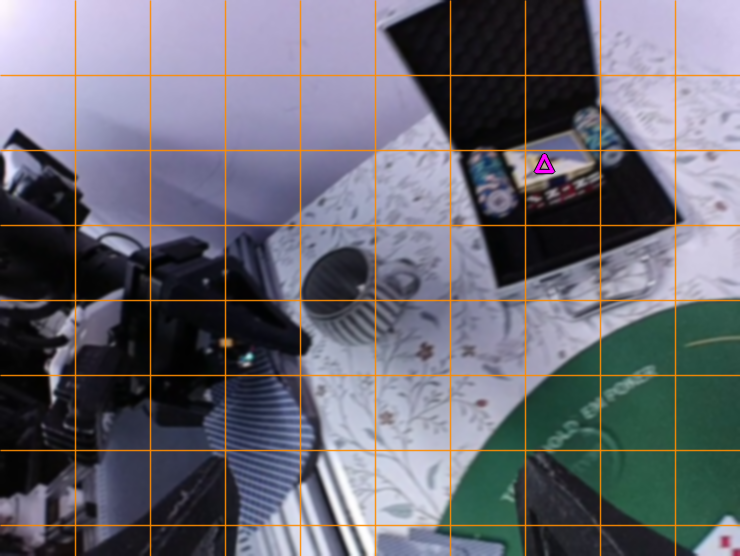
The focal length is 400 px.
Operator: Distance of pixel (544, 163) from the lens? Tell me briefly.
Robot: Close to 39.8cm.
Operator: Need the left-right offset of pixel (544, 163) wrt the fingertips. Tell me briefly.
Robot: 19.2cm right, roughly.
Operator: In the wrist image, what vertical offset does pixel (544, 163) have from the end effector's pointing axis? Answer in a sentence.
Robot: You need 3.1cm up.
